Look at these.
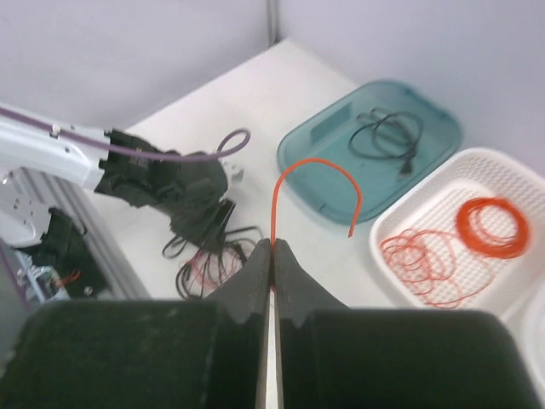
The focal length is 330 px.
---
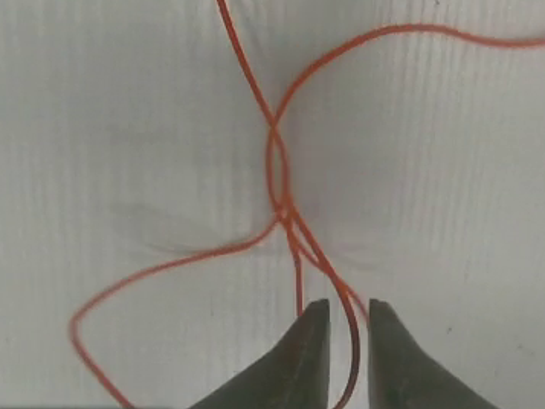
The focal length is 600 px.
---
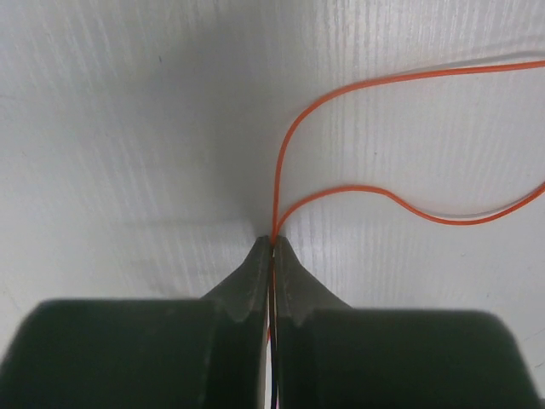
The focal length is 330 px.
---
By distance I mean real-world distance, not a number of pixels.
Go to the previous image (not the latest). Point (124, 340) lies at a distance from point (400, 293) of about 96 millimetres.
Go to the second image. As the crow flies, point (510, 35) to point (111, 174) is 124 millimetres.
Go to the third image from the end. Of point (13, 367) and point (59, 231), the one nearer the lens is point (13, 367).
